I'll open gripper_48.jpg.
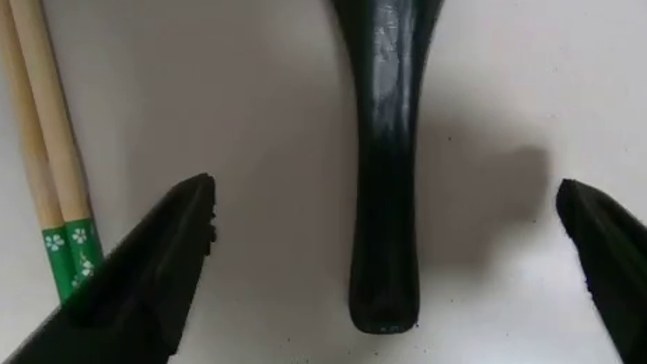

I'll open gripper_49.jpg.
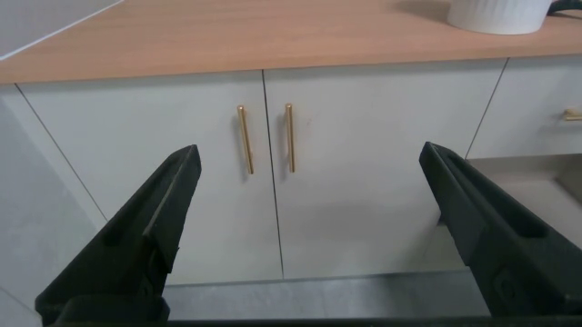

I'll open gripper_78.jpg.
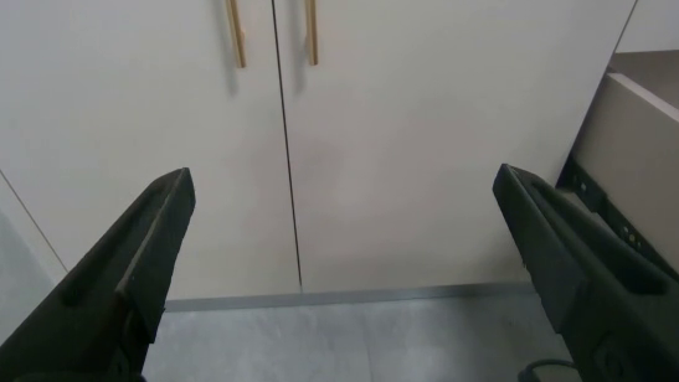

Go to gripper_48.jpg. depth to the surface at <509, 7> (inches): 5.0
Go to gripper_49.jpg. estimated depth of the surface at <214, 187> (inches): 22.9
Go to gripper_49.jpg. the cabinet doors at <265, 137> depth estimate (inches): 20.1
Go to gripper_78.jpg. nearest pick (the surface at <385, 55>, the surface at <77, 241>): surface at <385, 55>
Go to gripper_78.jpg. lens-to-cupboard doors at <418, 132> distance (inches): 20.3
